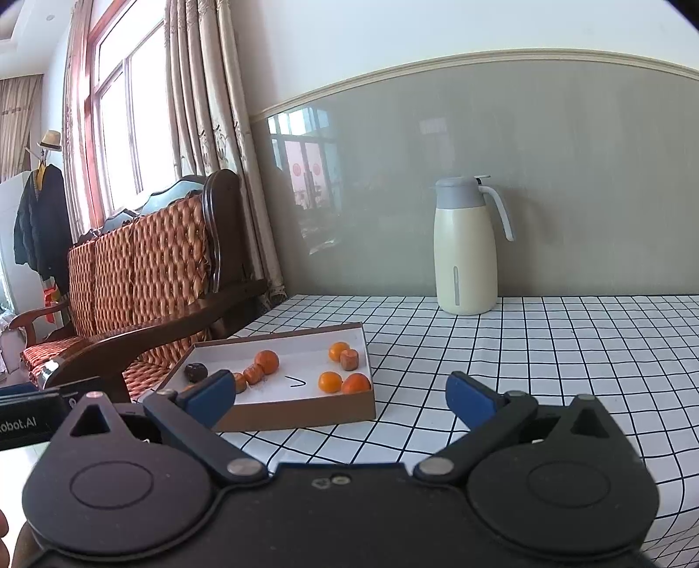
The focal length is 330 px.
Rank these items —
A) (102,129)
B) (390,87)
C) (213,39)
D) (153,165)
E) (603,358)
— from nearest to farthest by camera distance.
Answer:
(603,358)
(390,87)
(213,39)
(153,165)
(102,129)

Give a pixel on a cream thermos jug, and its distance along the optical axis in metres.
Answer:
(465, 249), 0.586 metres

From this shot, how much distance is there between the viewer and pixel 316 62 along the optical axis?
2.365ft

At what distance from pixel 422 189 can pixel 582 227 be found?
0.388m

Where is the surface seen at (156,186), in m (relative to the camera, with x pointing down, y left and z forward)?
(-0.523, 0.883, 1.295)

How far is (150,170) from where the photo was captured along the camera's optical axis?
4.203 feet

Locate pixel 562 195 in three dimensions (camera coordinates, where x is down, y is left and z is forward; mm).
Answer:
(-223, -476, 567)

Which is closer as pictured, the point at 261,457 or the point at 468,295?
the point at 261,457

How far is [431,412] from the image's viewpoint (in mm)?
384

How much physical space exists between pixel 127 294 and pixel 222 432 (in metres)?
0.968

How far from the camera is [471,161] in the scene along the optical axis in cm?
64.0

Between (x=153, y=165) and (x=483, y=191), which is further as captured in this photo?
(x=153, y=165)

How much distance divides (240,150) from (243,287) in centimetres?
40.0

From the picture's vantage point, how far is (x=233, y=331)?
33.08 inches

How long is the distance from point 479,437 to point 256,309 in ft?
3.030

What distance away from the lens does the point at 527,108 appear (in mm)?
536

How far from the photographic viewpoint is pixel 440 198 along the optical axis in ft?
1.958

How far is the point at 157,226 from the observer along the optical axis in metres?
0.932
